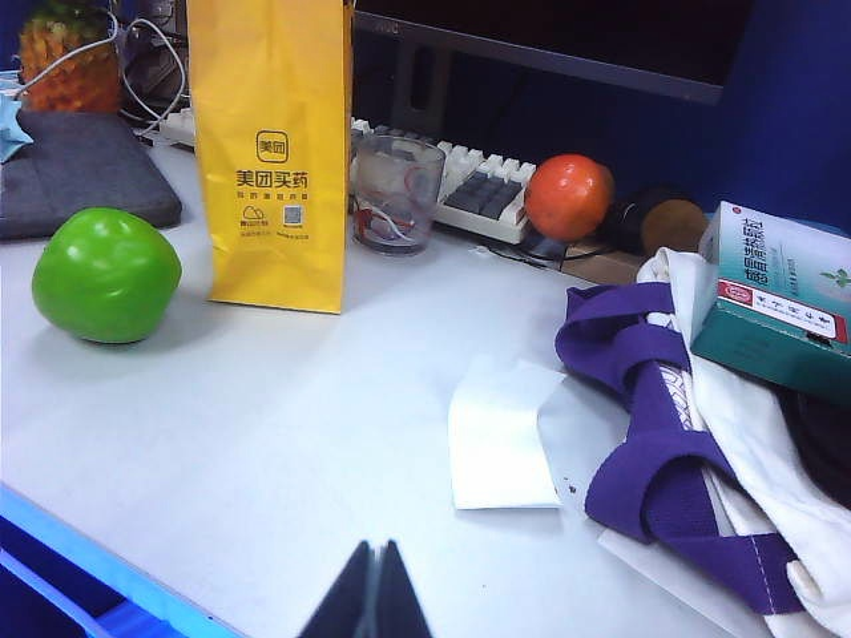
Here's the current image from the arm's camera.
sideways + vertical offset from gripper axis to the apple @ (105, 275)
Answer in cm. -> Left 18.0cm; down 7.7cm
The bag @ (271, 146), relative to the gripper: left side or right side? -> Left
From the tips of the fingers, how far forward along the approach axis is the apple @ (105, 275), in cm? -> 23.7cm
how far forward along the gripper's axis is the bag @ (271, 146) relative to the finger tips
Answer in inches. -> 12.5in
